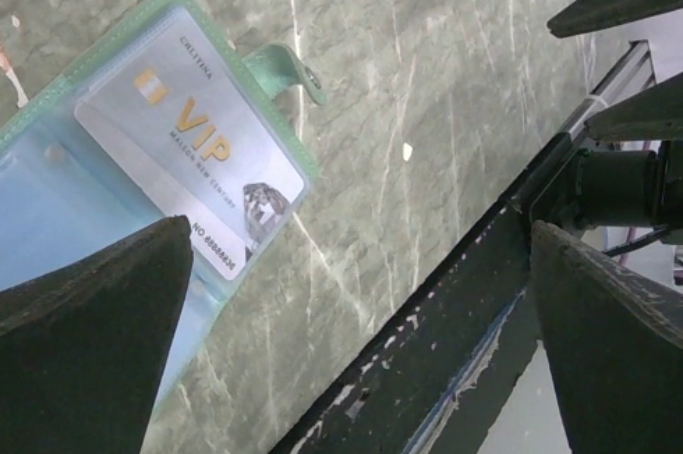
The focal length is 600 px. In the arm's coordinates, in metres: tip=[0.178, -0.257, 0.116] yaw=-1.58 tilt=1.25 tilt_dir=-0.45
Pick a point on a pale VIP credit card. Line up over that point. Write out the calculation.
Pale VIP credit card: at (169, 116)
Where the gripper would land: (137, 234)
Offset right in the picture: about 0.002 m
Offset up in the picture: about 0.041 m
Picture right, in the arm's axes = (cos(yaw), sin(yaw)) = (cos(-1.58), sin(-1.58)) = (-0.009, -1.000)
Picture up, in the arm's axes = (-sin(yaw), cos(yaw)) = (1.000, -0.009)
Move = offset right * picture right + offset up * picture up = 0.002 * (-0.009, -1.000) + 0.041 * (1.000, -0.009) = (0.041, -0.002) m
Target = tip + move = (0.178, -0.257) + (0.041, -0.002) = (0.219, -0.259) m
Distance to move = sqrt(0.041^2 + (-0.002)^2) = 0.041 m
Lined up already (within 0.02 m)? 0.041 >= 0.02, so no
